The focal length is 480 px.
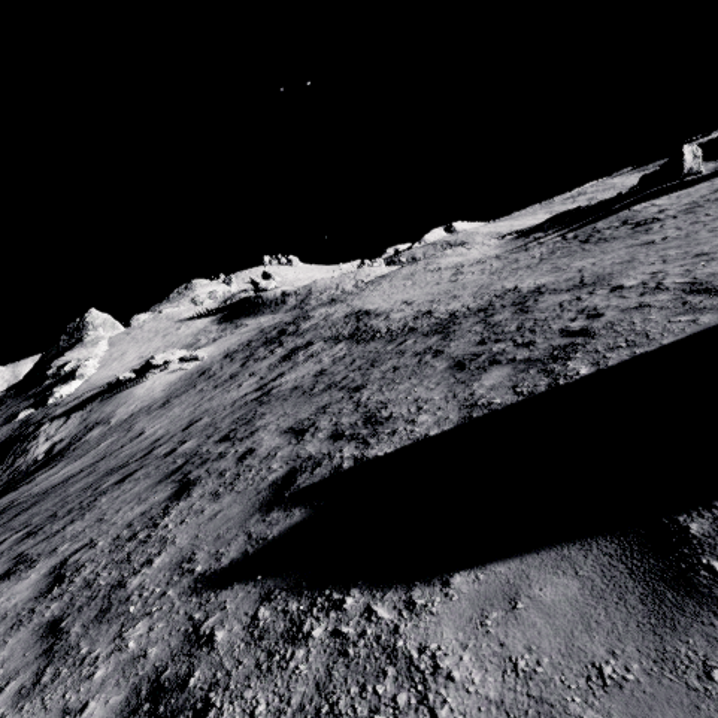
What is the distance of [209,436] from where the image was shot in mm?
11603

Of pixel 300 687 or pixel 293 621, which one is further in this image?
pixel 293 621

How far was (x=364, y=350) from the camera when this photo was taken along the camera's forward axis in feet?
53.9

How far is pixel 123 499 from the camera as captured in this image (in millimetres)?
8639

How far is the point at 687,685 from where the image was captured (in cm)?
210

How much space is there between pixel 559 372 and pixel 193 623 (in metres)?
5.03

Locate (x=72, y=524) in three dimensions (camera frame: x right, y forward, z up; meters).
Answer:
(-5.17, 8.28, -2.98)

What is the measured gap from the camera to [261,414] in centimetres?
1176

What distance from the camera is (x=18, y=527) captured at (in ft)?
33.2

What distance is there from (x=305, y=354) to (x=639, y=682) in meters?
19.4

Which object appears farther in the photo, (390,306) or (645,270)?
(390,306)

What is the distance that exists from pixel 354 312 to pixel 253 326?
2833 centimetres

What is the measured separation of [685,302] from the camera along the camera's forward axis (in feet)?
23.2

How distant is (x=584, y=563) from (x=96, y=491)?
10.7m

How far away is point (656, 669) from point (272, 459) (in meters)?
5.86

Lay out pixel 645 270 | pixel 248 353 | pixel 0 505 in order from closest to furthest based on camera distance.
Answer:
pixel 645 270 < pixel 0 505 < pixel 248 353

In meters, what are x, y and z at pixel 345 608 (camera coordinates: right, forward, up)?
(-0.11, 3.33, -1.70)

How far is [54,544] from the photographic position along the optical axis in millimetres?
7462

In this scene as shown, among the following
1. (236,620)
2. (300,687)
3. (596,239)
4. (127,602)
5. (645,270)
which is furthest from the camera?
(596,239)

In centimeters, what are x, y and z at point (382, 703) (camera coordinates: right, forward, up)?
(11, 250, -174)

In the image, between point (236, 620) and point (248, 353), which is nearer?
point (236, 620)

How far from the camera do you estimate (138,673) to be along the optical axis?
345 centimetres

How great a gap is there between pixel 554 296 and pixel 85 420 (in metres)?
29.7
